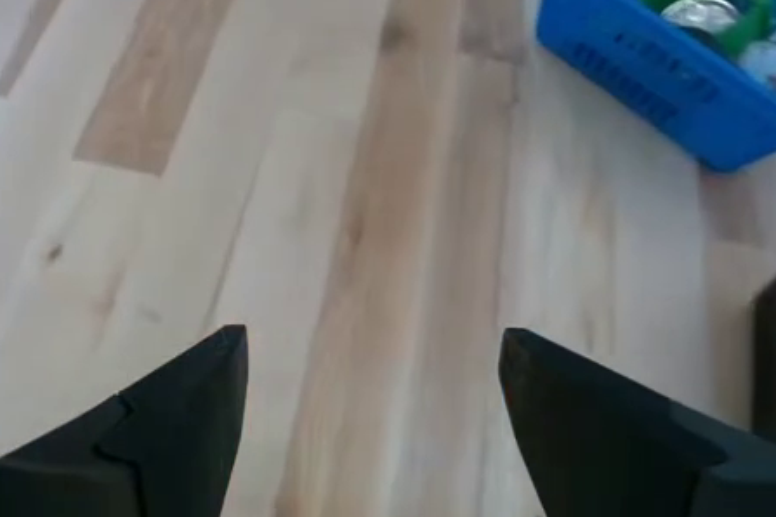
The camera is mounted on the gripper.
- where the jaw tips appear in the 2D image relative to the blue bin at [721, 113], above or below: below
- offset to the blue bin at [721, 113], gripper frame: right by 17.6 centimetres, up by 2.6 centimetres, forward by 17.3 centimetres
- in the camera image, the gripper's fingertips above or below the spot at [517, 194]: below
